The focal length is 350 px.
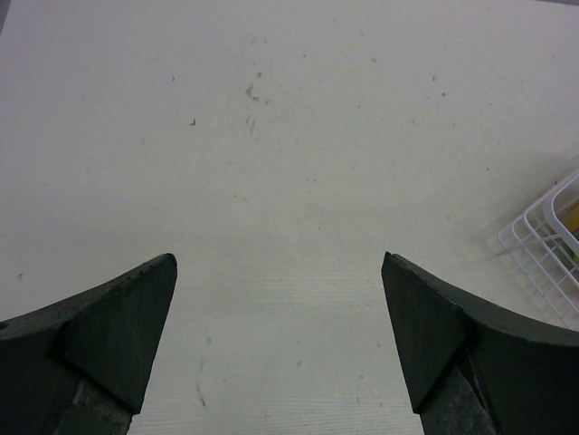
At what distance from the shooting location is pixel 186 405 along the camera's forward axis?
0.325 metres

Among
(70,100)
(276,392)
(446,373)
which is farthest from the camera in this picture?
(70,100)

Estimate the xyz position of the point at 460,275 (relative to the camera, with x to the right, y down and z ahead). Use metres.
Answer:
(0.191, 0.063, 0.407)

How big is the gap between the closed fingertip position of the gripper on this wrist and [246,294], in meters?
0.226

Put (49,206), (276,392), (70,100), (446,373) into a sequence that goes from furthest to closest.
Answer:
(70,100)
(49,206)
(276,392)
(446,373)

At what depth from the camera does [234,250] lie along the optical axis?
376mm

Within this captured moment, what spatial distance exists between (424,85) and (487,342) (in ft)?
1.603

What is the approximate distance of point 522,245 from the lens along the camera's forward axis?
42.6 centimetres

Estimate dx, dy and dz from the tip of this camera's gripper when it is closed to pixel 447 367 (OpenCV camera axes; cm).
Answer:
(4.7, 1.3, -6.0)

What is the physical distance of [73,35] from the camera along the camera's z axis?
429mm

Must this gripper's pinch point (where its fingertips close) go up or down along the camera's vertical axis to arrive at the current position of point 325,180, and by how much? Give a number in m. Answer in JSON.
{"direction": "up", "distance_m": 0.071}

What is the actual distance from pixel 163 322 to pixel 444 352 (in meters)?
0.101

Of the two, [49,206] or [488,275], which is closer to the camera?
[49,206]

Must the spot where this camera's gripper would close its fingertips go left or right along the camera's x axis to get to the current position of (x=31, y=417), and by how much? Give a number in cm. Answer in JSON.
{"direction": "left", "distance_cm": 4.5}

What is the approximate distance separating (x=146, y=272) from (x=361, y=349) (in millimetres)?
296

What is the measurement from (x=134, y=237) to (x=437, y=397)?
0.340 meters

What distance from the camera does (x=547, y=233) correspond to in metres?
0.444

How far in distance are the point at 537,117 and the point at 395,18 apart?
252mm

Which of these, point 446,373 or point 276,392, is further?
point 276,392

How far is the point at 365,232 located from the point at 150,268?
1.019 ft

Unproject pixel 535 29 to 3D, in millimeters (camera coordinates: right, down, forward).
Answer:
(385, -306, 560)

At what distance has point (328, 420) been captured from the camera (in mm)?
339

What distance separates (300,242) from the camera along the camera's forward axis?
15.37 inches

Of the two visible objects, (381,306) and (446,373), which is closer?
(446,373)

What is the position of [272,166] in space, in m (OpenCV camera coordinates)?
(-0.026, -0.063, 0.414)

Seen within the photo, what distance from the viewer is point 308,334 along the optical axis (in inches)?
14.21

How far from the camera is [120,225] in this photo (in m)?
0.366
